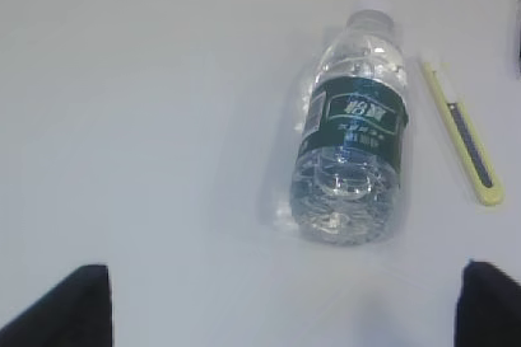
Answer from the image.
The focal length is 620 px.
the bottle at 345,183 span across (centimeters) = 5.6
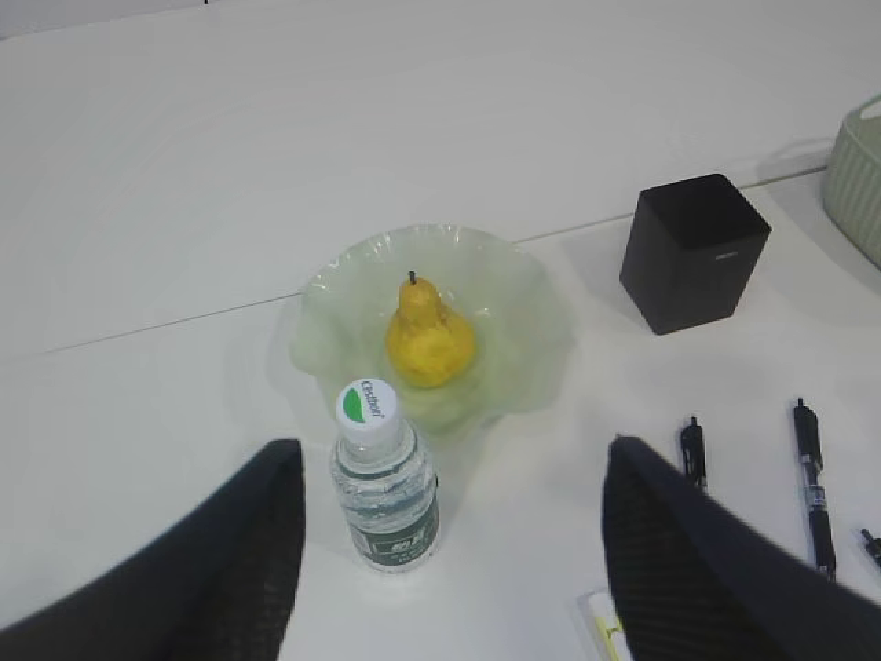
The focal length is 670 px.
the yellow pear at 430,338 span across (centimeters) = 6.8
